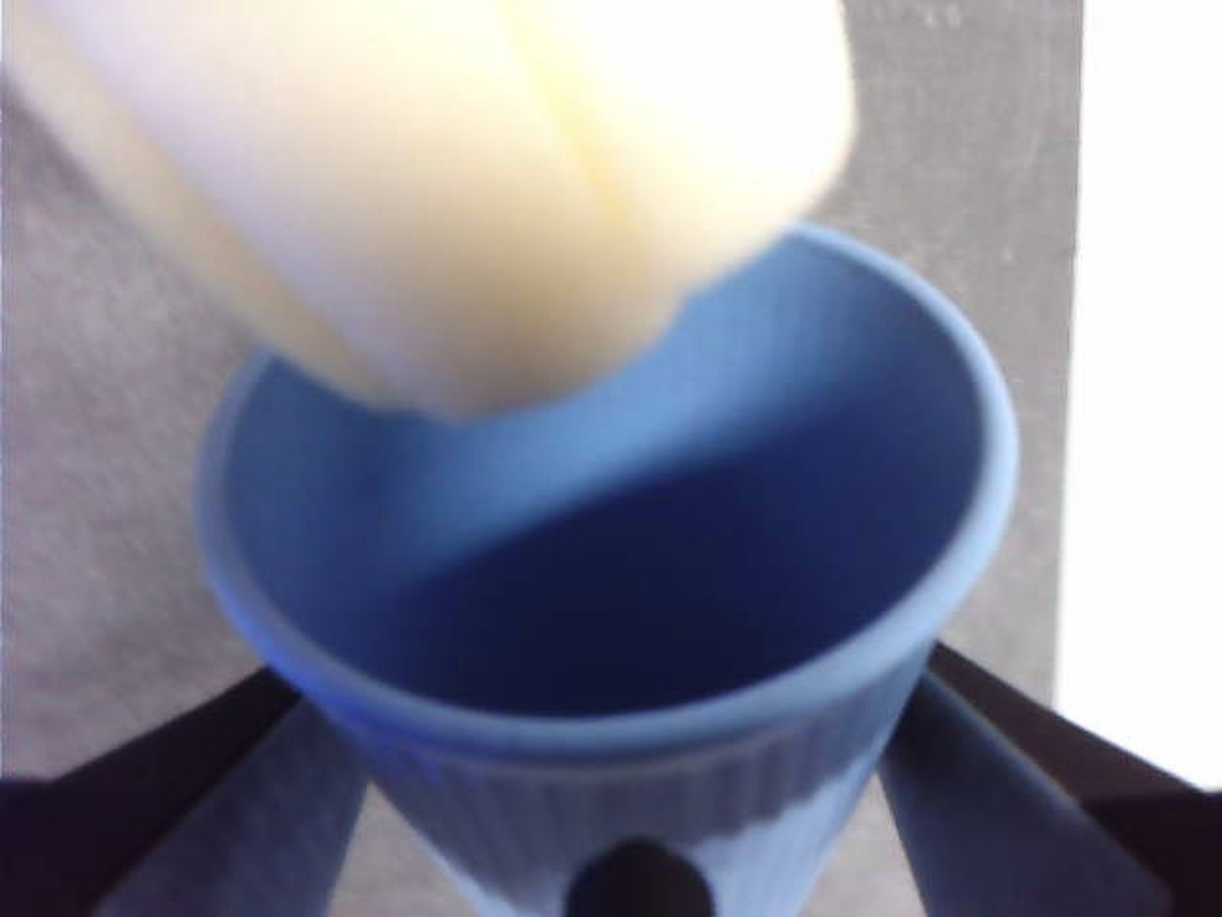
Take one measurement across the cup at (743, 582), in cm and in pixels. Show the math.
Real size ≈ 5.9 cm
Edges: (302, 690), (1006, 519)
Size in the image = √((1006 - 302)² + (690 - 519)²) = 724 px
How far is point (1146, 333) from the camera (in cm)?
60.9
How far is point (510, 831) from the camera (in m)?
0.074
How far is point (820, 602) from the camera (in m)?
0.127
